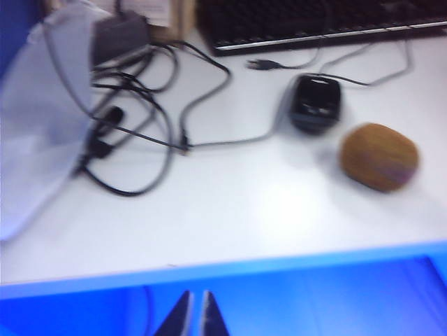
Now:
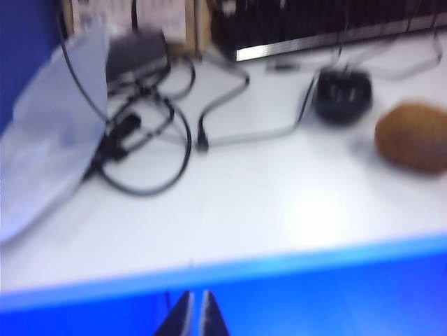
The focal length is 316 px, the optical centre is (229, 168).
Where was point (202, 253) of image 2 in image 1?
[183, 254]
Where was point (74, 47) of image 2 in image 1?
[55, 26]
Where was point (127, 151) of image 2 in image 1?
[111, 148]
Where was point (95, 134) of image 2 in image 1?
[81, 133]
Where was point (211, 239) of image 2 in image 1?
[191, 241]
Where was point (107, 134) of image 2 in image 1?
[91, 129]
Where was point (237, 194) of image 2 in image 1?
[215, 199]
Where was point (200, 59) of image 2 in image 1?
[183, 47]
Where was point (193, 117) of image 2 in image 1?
[175, 115]
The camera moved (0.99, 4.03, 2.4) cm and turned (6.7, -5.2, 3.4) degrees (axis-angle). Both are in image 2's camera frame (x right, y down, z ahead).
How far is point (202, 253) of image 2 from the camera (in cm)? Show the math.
In image 1: (183, 254)
Lens distortion: small
Corrected for the turn = (183, 254) rotated by (-6.7, 5.2, -3.4) degrees = (217, 296)
Shift in y = 296 - 253 = 43 px
Pixels from centre = 296 - 168 = 128 px
Depth = (focal length * move down - pixels from centre * move ahead) / shift = (316 * 4.03 - 128 * 2.4) / 43 = (1273.48 - 307.2) / 43 = 966.28 / 43 = 22.5 cm
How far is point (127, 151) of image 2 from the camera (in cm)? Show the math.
In image 1: (111, 148)
Lens distortion: small
Corrected for the turn = (111, 148) rotated by (-6.7, 5.2, -3.4) degrees = (143, 191)
Shift in y = 191 - 151 = 40 px
Pixels from centre = 191 - 168 = 23 px
Depth = (focal length * move down - pixels from centre * move ahead) / shift = (316 * 4.03 - 23 * 2.4) / 40 = (1273.48 - 55.2) / 40 = 1218.28 / 40 = 30.5 cm
